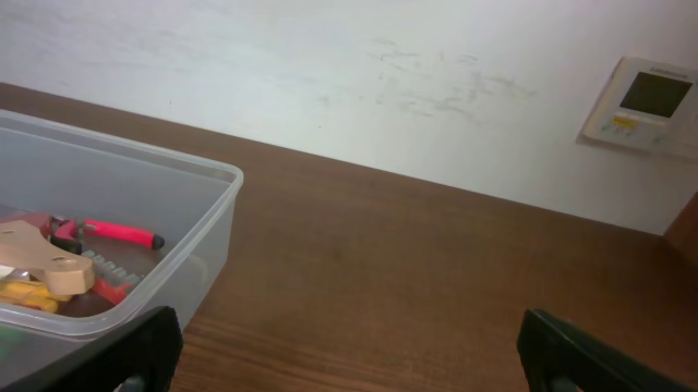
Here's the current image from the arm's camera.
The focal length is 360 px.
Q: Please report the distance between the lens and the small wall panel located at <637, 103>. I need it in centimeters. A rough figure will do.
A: roughly 53 cm
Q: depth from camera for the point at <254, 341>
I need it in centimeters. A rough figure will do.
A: roughly 28 cm
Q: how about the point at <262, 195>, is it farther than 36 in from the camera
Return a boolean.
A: false
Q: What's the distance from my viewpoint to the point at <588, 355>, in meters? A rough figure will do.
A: roughly 0.07 m
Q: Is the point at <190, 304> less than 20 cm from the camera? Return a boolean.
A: false
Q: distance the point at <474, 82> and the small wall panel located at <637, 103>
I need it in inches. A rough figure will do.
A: roughly 9 in
